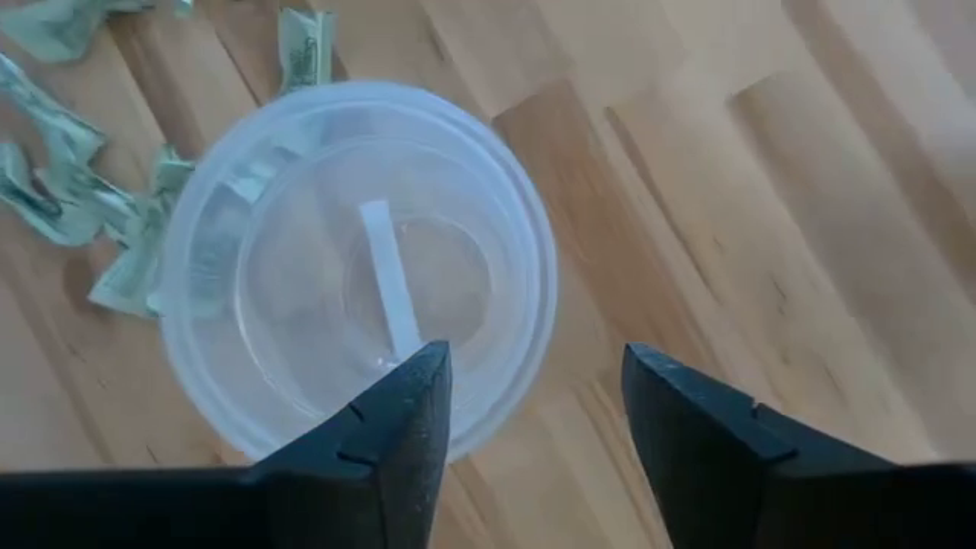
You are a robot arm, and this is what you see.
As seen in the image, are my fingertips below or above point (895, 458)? The fingertips appear above point (895, 458) in the image.
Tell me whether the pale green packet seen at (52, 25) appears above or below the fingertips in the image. In the image, the pale green packet seen at (52, 25) is above the fingertips.
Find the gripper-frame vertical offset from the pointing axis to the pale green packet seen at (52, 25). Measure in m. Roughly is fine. 0.08 m up in the tool frame.
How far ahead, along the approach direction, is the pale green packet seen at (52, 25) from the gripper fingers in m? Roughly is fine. Roughly 0.16 m ahead of the tips.
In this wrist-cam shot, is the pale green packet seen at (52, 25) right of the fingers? Nope.
